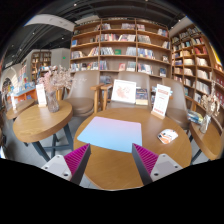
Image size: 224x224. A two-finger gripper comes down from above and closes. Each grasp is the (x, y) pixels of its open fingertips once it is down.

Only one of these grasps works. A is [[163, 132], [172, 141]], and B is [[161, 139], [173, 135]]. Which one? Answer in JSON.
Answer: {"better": "A", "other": "too_narrow"}

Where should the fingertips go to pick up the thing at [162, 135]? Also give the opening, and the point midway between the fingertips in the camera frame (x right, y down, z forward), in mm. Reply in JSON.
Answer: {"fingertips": [[159, 132], [168, 144]], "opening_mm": 89, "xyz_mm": [237, 121, 335]}

